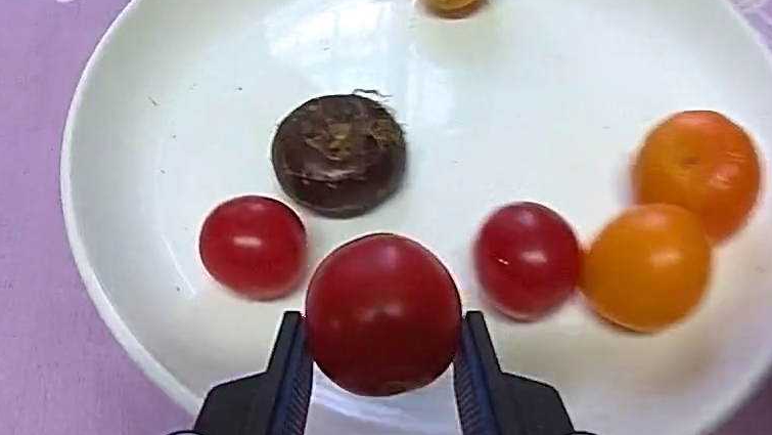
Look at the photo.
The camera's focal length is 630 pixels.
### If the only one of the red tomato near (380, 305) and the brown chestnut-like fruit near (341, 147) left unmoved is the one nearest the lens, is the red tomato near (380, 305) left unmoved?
yes

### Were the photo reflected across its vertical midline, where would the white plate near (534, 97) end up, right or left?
left

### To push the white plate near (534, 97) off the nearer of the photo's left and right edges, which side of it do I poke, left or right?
left

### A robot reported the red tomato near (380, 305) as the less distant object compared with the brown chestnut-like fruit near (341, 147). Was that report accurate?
yes

